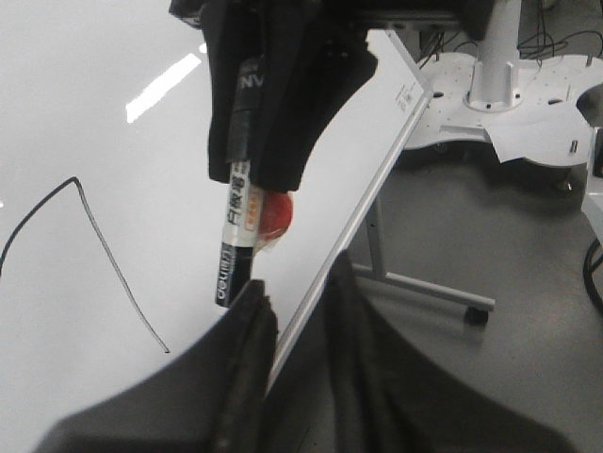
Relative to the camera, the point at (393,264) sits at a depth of 5.0 feet.
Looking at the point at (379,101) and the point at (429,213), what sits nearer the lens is the point at (379,101).
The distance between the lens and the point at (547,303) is 4.3 feet.
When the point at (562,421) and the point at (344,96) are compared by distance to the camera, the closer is the point at (344,96).
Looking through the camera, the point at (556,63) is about 6.6 feet away.
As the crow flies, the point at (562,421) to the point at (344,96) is 3.9 feet.
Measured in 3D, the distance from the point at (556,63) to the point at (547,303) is 3.9 feet.
